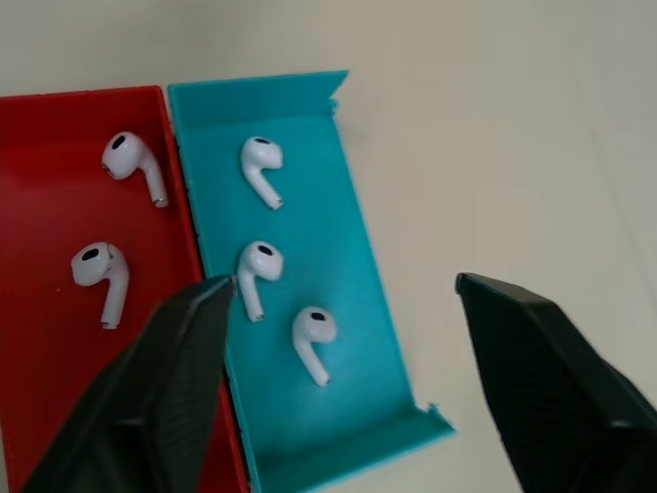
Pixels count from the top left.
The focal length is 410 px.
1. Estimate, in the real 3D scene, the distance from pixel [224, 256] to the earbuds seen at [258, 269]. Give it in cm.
2.1cm
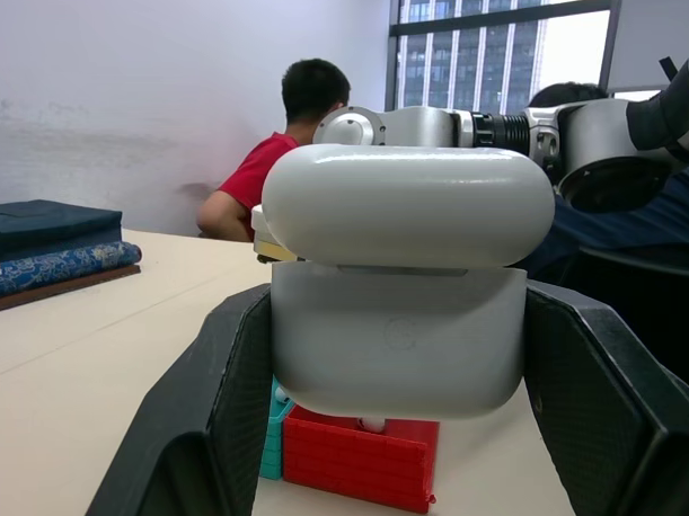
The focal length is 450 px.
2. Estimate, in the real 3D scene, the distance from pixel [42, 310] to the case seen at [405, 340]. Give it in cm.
50.9cm
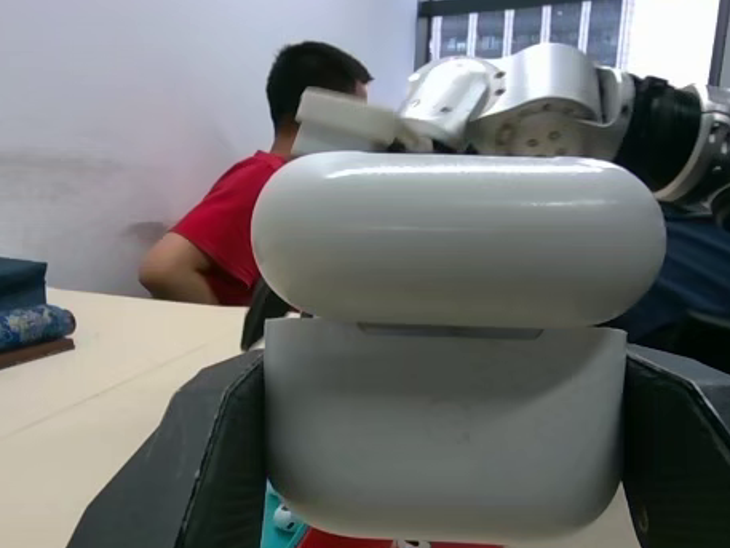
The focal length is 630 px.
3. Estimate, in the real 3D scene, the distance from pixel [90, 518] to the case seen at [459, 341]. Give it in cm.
4.9cm
